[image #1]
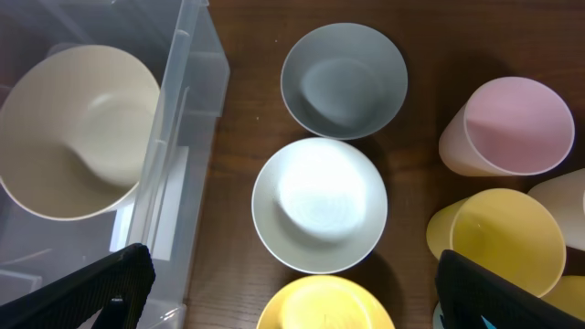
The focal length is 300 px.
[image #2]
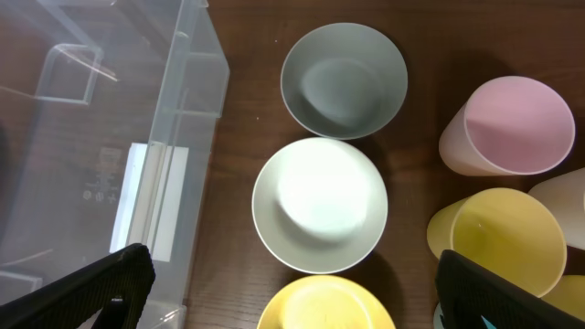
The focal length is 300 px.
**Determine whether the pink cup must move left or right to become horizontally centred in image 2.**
left

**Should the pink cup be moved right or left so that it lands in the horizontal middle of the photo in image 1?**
left

